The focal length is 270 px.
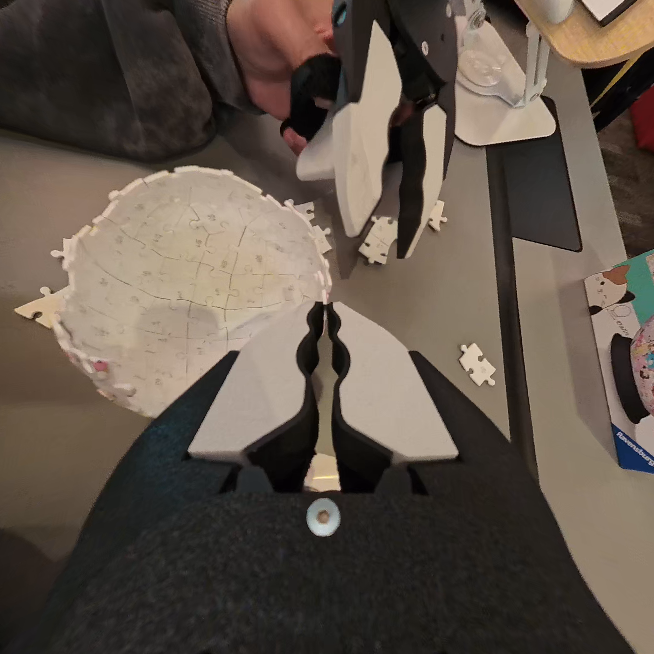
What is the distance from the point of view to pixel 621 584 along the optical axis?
0.219m

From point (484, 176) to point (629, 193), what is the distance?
1915 millimetres

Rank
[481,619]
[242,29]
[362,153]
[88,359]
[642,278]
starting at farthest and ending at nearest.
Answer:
[642,278] > [242,29] > [362,153] > [88,359] > [481,619]

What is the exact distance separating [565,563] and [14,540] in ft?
0.867

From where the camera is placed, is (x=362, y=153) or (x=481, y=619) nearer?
(x=481, y=619)

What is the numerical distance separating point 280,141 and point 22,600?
1.269 ft

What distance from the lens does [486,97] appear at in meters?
0.359

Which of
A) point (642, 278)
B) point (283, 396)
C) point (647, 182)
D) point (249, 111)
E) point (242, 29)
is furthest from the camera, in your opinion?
point (647, 182)

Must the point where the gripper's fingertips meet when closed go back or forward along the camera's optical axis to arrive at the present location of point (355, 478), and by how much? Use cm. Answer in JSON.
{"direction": "forward", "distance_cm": 5.9}

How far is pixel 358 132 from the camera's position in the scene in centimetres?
12.6

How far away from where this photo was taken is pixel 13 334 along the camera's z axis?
0.190m

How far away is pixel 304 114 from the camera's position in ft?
0.493

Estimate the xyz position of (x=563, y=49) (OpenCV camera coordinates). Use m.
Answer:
(0.187, -0.219, 0.216)

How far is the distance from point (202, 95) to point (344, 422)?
273 millimetres

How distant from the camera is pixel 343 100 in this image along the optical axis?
0.415 feet

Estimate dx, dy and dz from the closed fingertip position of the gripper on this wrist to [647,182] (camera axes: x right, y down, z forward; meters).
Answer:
(1.789, -0.796, 1.391)

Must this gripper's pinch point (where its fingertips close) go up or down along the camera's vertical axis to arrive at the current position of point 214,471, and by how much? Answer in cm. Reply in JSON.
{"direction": "down", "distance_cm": 4.2}

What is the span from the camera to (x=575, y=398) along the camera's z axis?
0.260 metres

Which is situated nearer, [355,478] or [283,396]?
[283,396]

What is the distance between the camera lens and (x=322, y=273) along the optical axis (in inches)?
5.90

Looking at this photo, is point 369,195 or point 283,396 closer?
point 283,396

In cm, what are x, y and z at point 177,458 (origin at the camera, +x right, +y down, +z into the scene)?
(-3.4, 3.0, 6.2)

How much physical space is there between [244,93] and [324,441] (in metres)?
0.275

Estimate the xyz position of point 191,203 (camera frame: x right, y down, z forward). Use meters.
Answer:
(-0.072, -0.065, 0.146)

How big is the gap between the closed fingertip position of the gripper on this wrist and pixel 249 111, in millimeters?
204

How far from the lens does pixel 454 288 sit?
0.271 m

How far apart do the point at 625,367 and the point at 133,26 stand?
0.469 meters
